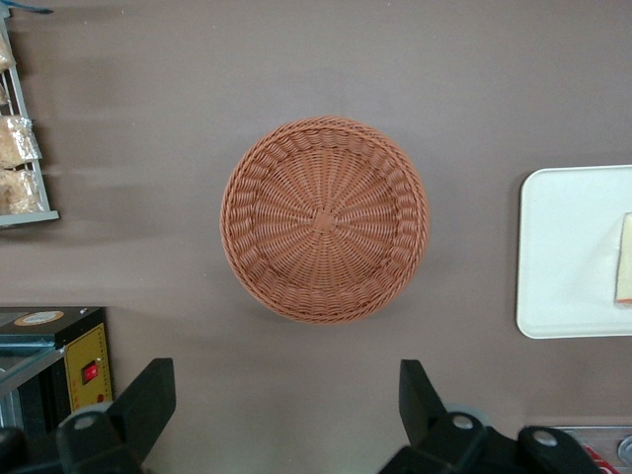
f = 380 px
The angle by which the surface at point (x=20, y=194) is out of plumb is 70 deg.
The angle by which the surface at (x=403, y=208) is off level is 55 deg.
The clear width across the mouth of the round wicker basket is 272 millimeters.
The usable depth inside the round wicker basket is 46 millimeters.
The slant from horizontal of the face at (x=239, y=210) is 56 deg.
